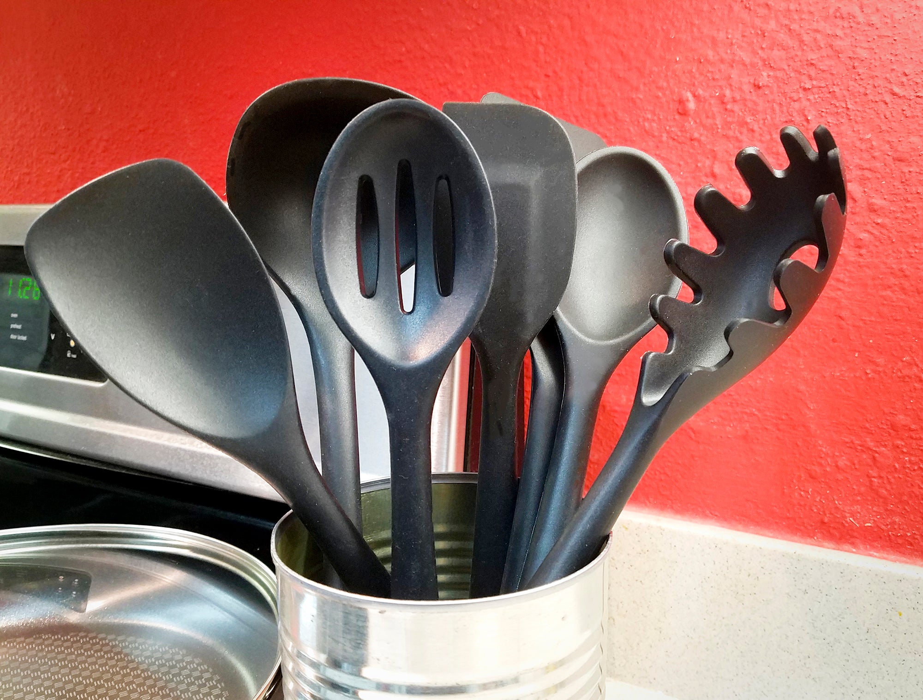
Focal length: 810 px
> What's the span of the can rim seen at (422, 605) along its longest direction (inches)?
6.0
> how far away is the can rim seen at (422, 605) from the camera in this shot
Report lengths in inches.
14.0
